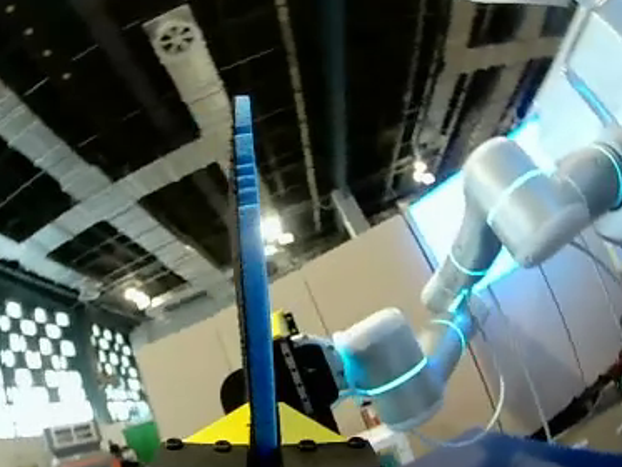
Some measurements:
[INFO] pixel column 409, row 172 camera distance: 9.2 m
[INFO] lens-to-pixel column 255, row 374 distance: 0.1 m
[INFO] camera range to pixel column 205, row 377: 2.4 m
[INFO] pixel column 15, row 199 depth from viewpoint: 5.2 m
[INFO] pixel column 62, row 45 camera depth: 4.0 m
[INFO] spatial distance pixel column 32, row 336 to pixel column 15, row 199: 3.4 m
